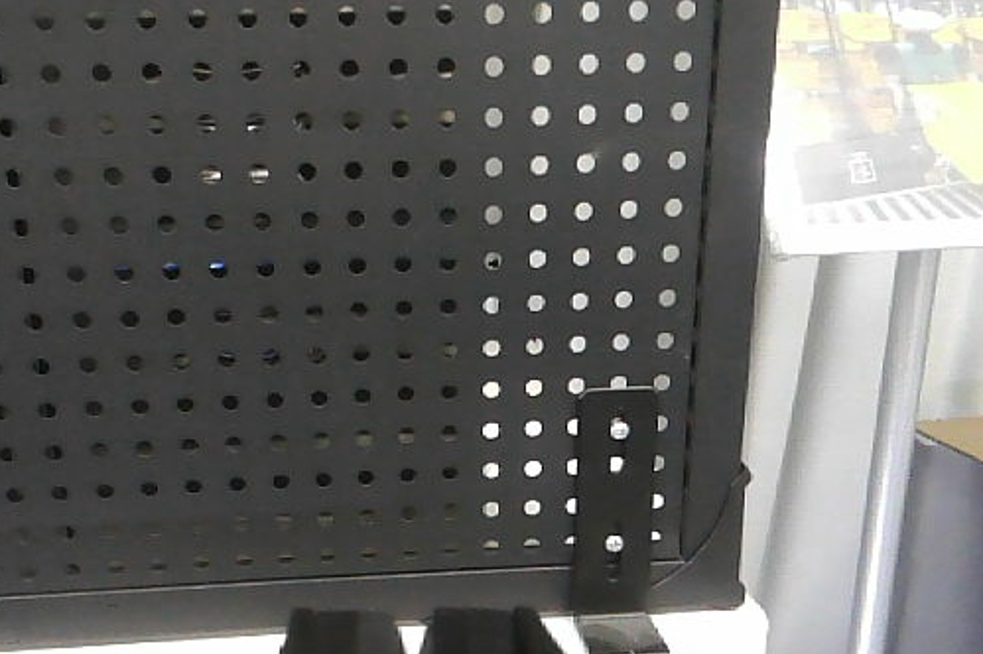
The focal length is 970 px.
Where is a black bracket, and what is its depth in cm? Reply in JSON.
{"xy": [617, 432], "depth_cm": 36.3}
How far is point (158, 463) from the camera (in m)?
0.36
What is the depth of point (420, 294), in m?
0.35
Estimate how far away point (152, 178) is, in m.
0.33
